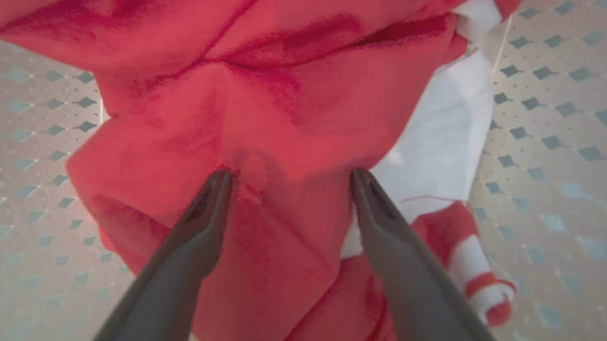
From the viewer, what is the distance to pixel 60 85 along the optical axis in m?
0.151

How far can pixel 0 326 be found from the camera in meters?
0.109

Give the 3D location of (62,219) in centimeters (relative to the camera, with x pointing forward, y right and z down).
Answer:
(15.2, -12.0, 2.5)

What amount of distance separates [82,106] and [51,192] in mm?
48

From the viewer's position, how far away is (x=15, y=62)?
0.129 meters

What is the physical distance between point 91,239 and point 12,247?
0.033 m

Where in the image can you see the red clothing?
(276, 91)

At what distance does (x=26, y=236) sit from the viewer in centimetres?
13.5

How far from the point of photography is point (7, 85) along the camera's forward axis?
0.418ft

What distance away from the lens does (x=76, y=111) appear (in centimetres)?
16.2

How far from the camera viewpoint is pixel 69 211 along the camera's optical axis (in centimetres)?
15.6

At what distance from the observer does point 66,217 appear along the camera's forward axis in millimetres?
154

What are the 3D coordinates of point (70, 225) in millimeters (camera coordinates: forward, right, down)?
(153, -116, 28)
